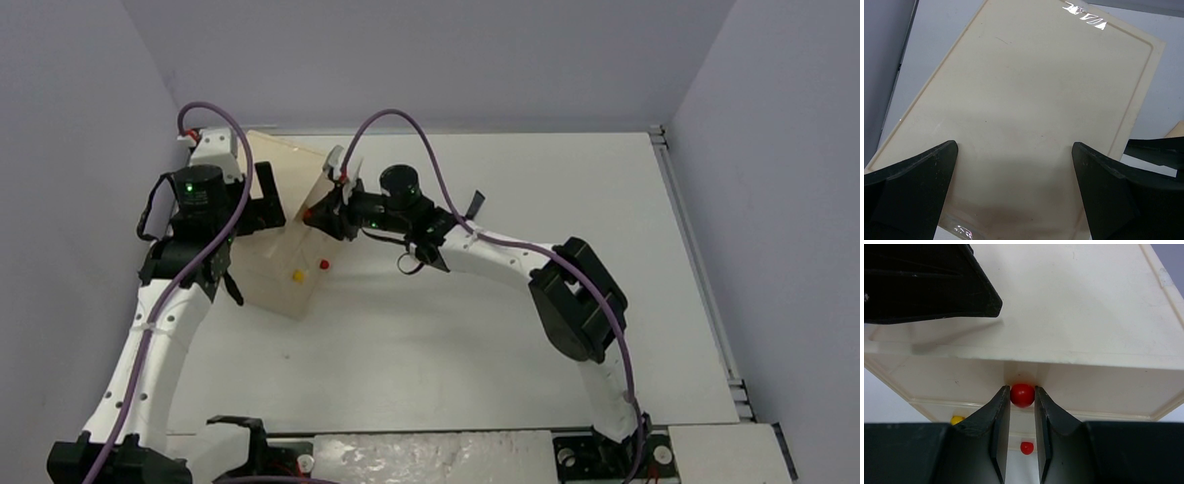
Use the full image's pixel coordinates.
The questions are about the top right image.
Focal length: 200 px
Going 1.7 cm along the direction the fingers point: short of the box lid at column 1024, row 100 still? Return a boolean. True
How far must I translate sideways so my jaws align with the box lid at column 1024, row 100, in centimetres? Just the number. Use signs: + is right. 0.7
